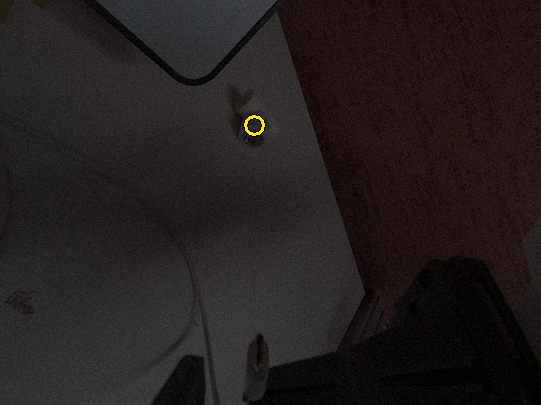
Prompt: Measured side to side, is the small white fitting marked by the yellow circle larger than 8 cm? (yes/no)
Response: no

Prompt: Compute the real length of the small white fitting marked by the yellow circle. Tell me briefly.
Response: around 7.1 cm

